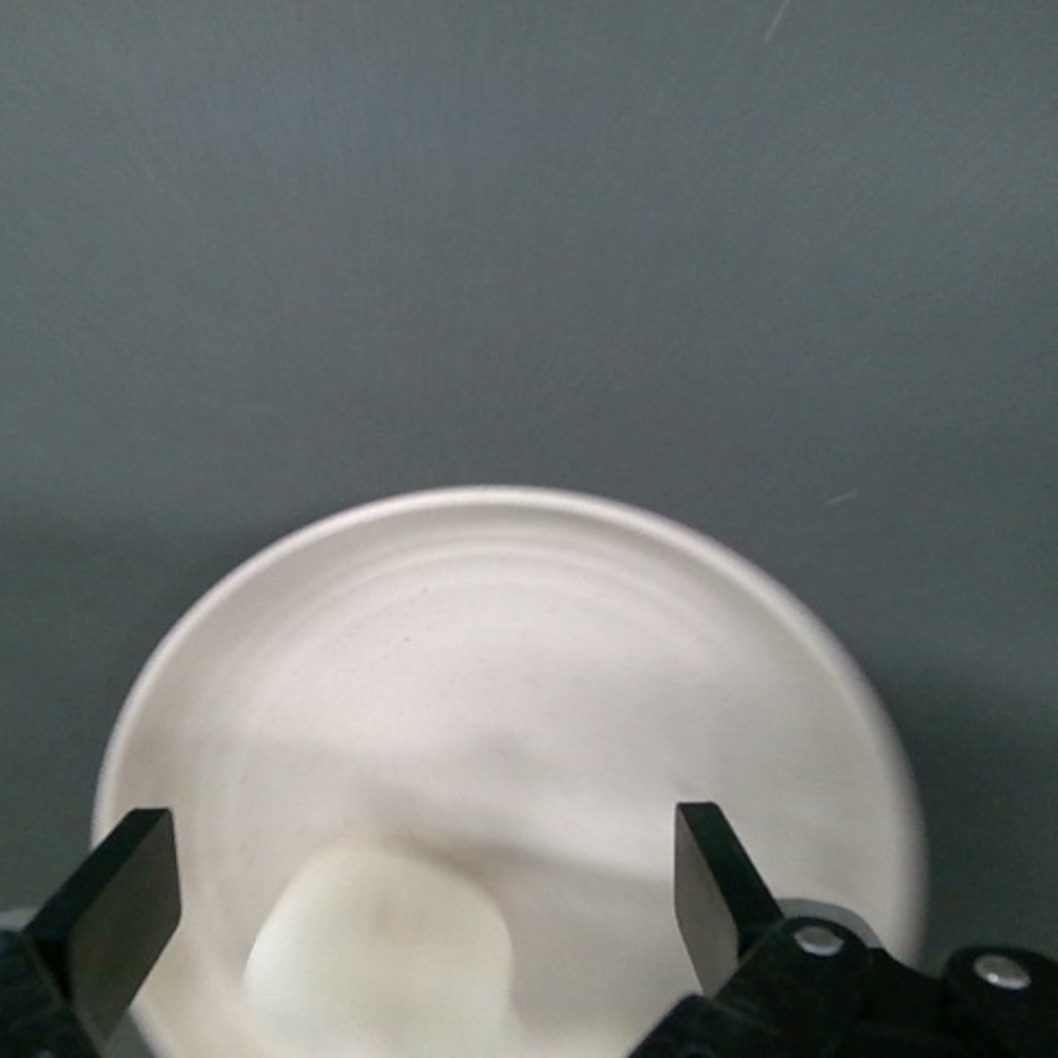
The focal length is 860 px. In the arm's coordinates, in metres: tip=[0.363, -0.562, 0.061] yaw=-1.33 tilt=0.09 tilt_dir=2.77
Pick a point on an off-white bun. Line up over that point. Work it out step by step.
Off-white bun: pixel (378, 955)
Spot straight below the gripper: (454, 746)
Gap right in the image ~ -0.020 m
Gap up in the image ~ -0.052 m
Image right, in the arm's axes = (cos(yaw), sin(yaw)) = (cos(-1.33), sin(-1.33)) = (0.238, -0.971)
Image up, in the arm's axes = (-sin(yaw), cos(yaw)) = (0.971, 0.238)
Move = gap right * image right + gap up * image up = -0.020 * (0.238, -0.971) + (-0.052) * (0.971, 0.238) = (-0.055, 0.007) m
Target = tip + move = (0.363, -0.562) + (-0.055, 0.007) = (0.308, -0.555) m
Length of the move = sqrt((-0.055)**2 + 0.007**2) = 0.055 m
Lined up already (within 0.02 m)? 0.055 >= 0.02, so no
